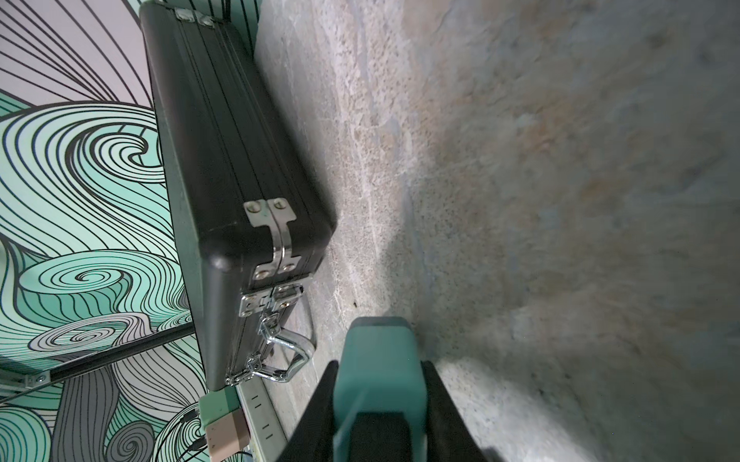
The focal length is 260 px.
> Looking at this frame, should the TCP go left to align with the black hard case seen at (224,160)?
Yes
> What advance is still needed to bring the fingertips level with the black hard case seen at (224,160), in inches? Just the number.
2.6
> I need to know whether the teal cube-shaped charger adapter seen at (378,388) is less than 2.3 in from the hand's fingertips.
Yes
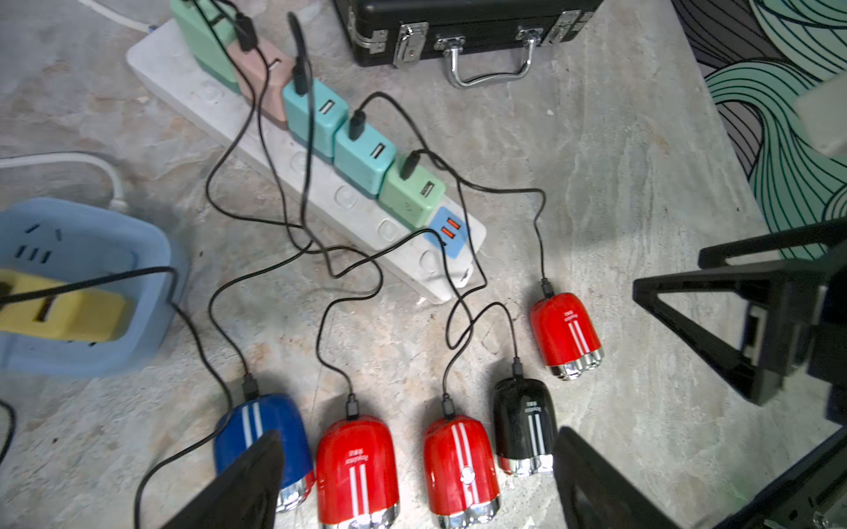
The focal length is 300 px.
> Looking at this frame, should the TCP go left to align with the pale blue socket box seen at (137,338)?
Yes
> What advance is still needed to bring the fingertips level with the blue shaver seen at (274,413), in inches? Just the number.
3.0
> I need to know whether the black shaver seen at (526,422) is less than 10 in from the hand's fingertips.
Yes
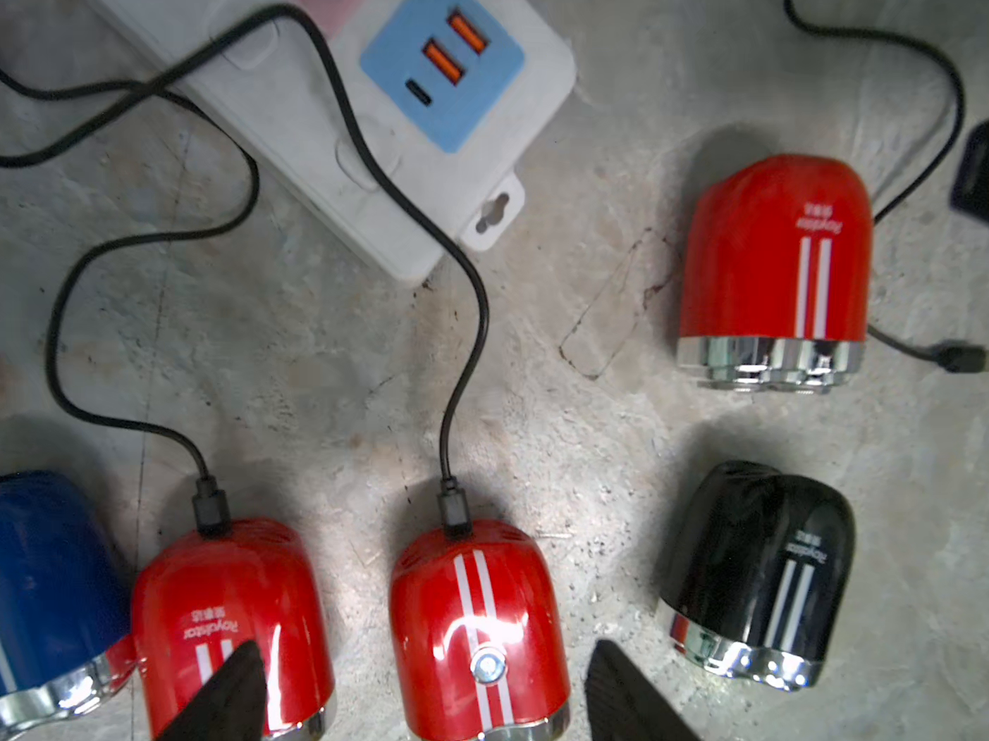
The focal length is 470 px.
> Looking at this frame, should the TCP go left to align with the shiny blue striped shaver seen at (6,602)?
Yes
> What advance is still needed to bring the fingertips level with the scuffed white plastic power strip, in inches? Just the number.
3.2
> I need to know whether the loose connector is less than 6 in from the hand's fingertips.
No
